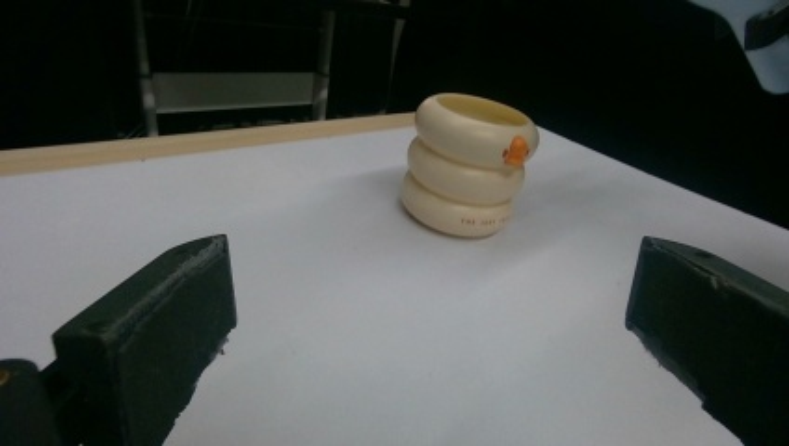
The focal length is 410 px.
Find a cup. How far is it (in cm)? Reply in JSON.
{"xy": [471, 168], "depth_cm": 31.0}
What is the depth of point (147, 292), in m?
0.063
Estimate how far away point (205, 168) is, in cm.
36.7
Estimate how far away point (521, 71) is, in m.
1.272
